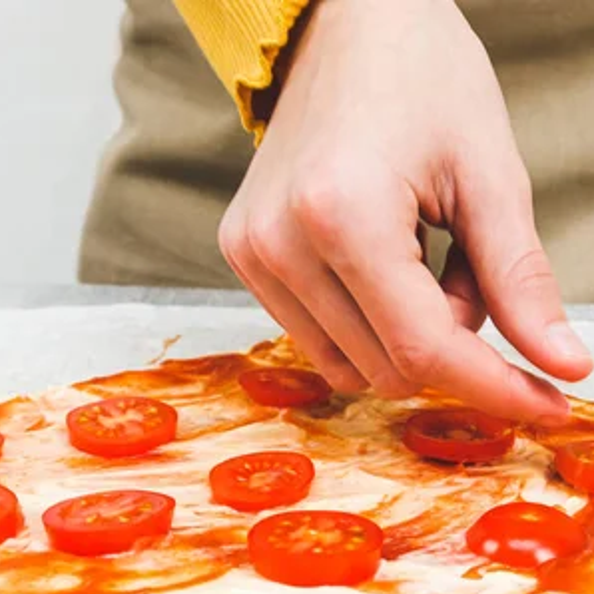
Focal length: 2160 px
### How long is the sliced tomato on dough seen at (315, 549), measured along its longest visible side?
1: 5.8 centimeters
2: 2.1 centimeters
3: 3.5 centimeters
3

